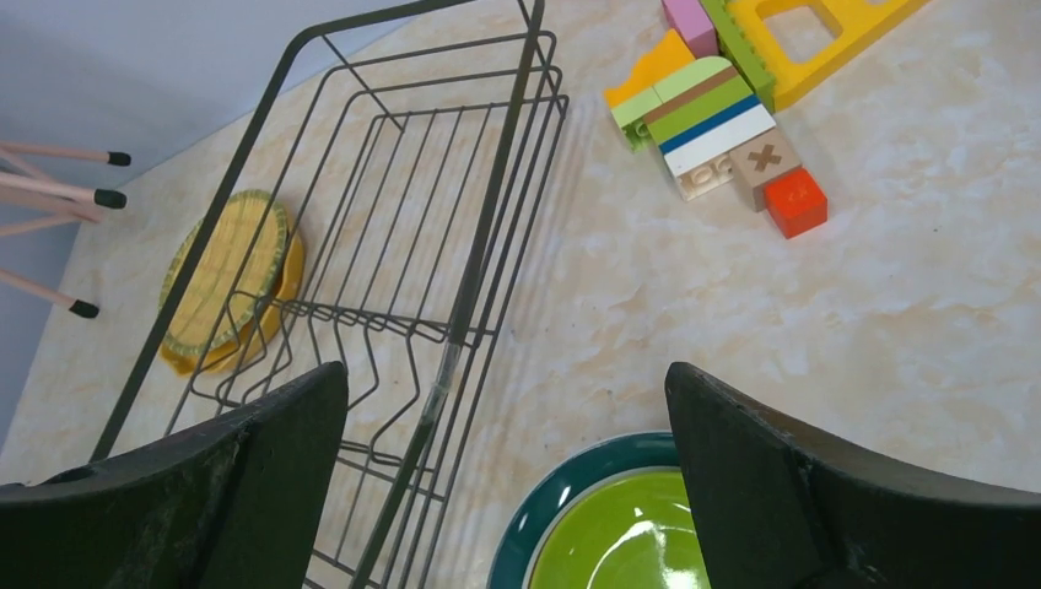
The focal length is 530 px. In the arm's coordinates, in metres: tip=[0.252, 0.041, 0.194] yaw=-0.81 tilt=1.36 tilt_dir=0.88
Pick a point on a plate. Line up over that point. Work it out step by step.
Plate: pixel (602, 527)
Spot straight below the gripper: (654, 459)
Gap right in the picture ≈ -0.035 m
Gap up in the picture ≈ -0.032 m
Picture right, in the arm's axes = (cos(yaw), sin(yaw)) = (cos(-0.81), sin(-0.81)) = (0.689, -0.724)
Picture up, in the arm's axes = (-sin(yaw), cos(yaw)) = (0.724, 0.689)
Move = gap right × picture right + gap up × picture up = -0.035 × (0.689, -0.724) + (-0.032) × (0.724, 0.689) = (-0.047, 0.003) m
New position = tip + move = (0.252, 0.041) + (-0.047, 0.003) = (0.205, 0.044) m
Length of the move = √((-0.047)² + 0.003²) = 0.047 m
Lined up before moving (within 0.02 m)? 0.047 ≥ 0.02, so no
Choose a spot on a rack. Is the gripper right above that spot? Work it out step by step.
Rack: pixel (417, 236)
Spot straight below the gripper: (654, 459)
Gap right in the picture ≈ -0.187 m
Gap up in the picture ≈ 0.201 m
Picture right, in the arm's axes = (cos(yaw), sin(yaw)) = (cos(-0.81), sin(-0.81)) = (0.689, -0.724)
Picture up, in the arm's axes = (-sin(yaw), cos(yaw)) = (0.724, 0.689)
Move = gap right × picture right + gap up × picture up = -0.187 × (0.689, -0.724) + 0.201 × (0.724, 0.689) = (0.017, 0.274) m
New position = tip + move = (0.252, 0.041) + (0.017, 0.274) = (0.269, 0.315) m
Length of the move = √(0.017² + 0.274²) = 0.275 m
Lined up (within 0.02 m)? 0.275 ≥ 0.02, so no
